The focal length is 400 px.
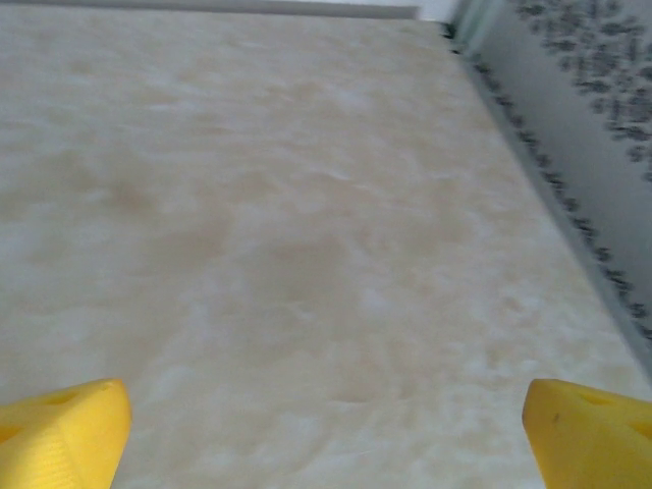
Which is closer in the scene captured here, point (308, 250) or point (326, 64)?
point (308, 250)

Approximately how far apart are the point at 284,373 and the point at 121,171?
185mm

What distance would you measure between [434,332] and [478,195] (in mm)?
141

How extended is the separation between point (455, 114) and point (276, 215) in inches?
8.86

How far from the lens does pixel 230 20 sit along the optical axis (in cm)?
40.0

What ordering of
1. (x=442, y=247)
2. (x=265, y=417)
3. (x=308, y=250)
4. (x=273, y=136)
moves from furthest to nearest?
(x=273, y=136), (x=442, y=247), (x=308, y=250), (x=265, y=417)

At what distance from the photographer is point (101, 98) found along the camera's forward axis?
316mm

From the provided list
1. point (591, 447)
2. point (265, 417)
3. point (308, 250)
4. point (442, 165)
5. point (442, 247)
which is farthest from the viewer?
point (442, 165)

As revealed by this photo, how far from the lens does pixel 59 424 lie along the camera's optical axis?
0.232ft

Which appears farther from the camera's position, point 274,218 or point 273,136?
point 273,136

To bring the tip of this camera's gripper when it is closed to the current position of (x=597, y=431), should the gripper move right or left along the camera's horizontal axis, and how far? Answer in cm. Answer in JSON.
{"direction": "right", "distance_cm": 4.8}

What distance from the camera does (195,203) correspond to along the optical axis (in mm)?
287

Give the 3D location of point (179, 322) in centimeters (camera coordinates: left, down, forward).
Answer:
(8.9, 4.5, 24.4)

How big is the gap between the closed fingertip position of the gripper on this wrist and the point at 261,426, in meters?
0.151

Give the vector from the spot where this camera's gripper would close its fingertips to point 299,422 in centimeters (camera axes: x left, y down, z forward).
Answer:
(1.6, 6.4, 13.6)

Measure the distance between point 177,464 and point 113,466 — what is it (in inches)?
5.46

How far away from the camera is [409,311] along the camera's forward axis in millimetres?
280

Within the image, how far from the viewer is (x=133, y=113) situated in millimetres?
315

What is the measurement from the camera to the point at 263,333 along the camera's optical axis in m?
0.251

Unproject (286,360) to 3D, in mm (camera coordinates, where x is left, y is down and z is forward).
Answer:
(24, 68, 246)

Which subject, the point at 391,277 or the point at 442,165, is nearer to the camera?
the point at 391,277

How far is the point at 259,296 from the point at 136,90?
20.9 centimetres

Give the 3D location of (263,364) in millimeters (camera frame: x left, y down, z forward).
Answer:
(38, 70, 241)

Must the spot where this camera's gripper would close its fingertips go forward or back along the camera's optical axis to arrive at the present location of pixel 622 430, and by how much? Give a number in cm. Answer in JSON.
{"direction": "back", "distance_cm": 2.7}

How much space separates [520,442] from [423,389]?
0.069m

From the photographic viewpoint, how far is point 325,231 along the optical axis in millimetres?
298

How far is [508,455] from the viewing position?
24.4 cm
